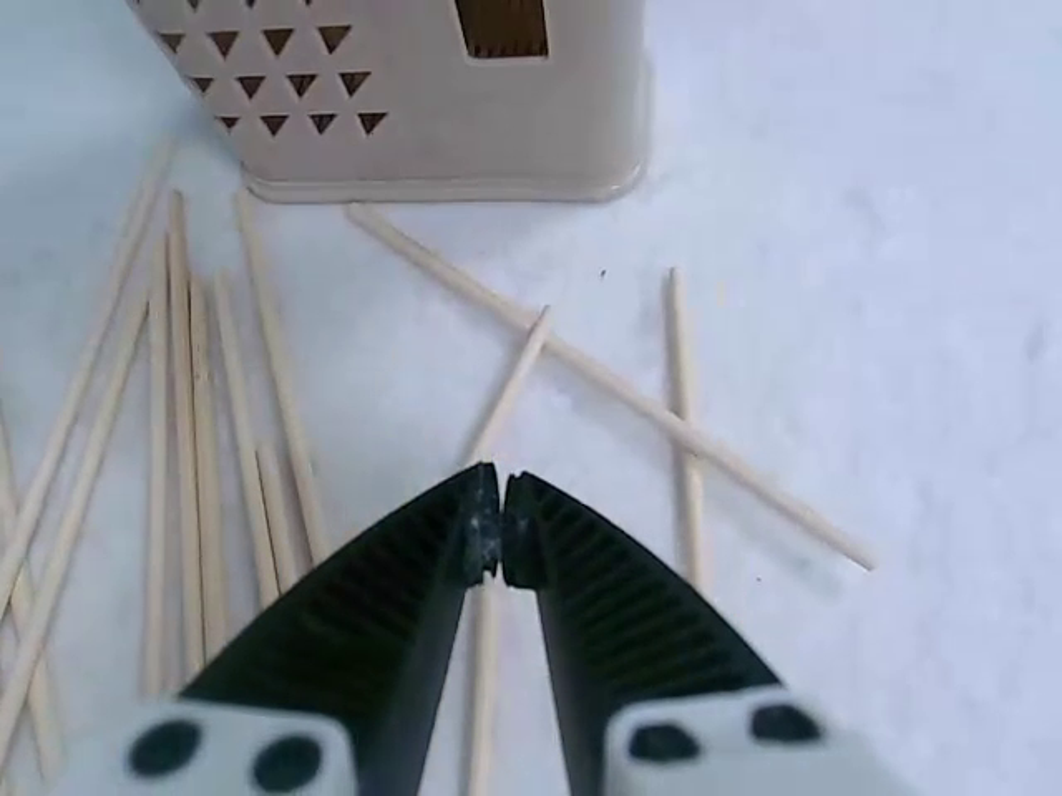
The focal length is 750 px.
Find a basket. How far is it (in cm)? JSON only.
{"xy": [415, 100], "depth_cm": 22.7}
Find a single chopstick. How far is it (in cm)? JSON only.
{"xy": [515, 373], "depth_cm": 23.2}
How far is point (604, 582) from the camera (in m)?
0.106
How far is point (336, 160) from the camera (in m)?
0.256
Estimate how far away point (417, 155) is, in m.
0.251
